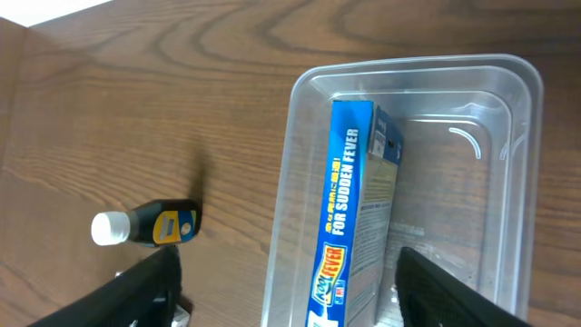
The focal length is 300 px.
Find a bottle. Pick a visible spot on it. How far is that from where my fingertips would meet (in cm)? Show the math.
Where the fingertips would meet: pixel (287, 270), depth ≈ 9.5 cm
Bottle: pixel (162, 222), depth ≈ 30.7 cm
Forward = object depth - fingertip depth = 30.7 - 9.5 = 21.2 cm
Right of the fingertips ≈ -13.1 cm
Down from the fingertips ≈ 2.9 cm
Total distance = sqrt(forward^2 + right^2 + down^2) = sqrt(21.2^2 + (-13.1)^2 + 2.9^2) = 25.1 cm
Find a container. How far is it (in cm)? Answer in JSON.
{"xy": [460, 101], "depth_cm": 19.2}
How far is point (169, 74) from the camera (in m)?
0.41
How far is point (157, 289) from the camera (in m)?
0.08
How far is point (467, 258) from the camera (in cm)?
22.0
